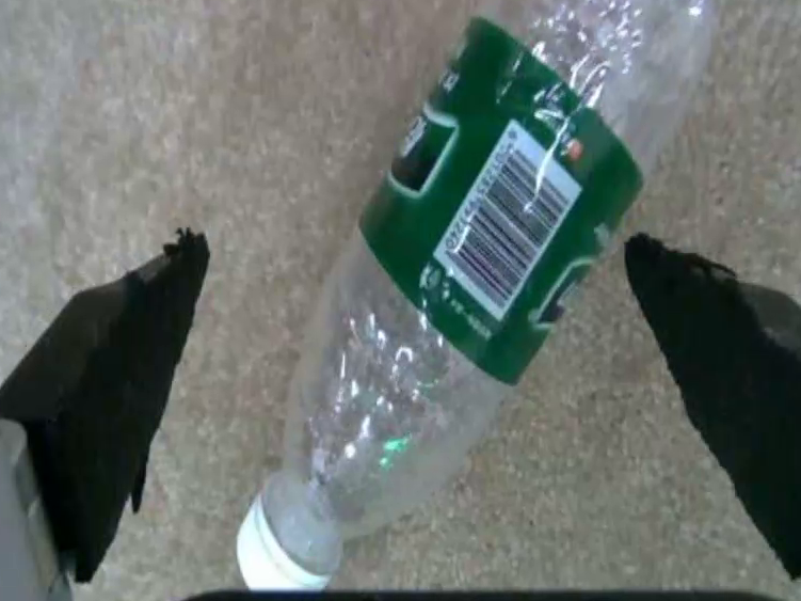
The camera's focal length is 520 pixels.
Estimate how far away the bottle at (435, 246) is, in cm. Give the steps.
Real size: about 5.5 cm
Edge pixels: (367, 208), (560, 315)
Size in the image = sqrt((560 - 367)^2 + (315 - 208)^2) = 221 px
Depth = focal length * real size / size in the image = 520 * 5.5 / 221 = 12.9 cm
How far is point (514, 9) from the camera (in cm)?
12.7
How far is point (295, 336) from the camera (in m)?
0.196
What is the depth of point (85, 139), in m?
0.214
